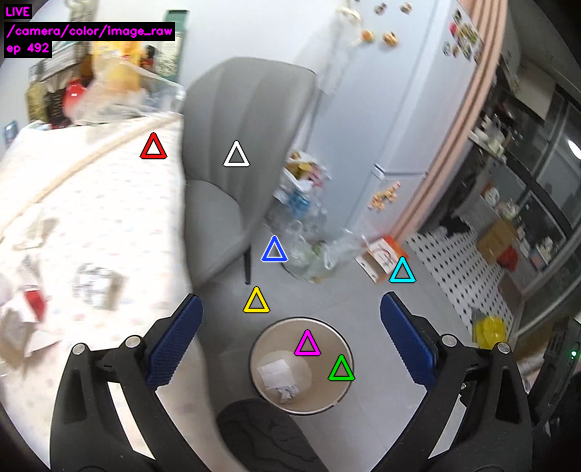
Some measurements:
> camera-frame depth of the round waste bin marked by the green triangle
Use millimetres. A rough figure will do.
Its depth is about 478 millimeters.
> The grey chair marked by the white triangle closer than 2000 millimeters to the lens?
yes
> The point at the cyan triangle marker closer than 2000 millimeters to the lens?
yes
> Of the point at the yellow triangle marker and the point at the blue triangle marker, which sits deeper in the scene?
The farther one is the point at the blue triangle marker.
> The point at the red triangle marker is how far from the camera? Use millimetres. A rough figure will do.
Approximately 331 millimeters.
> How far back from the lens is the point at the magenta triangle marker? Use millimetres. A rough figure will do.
The depth is 584 millimeters.
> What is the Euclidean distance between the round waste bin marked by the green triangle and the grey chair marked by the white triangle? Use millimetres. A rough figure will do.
Roughly 691 millimeters.
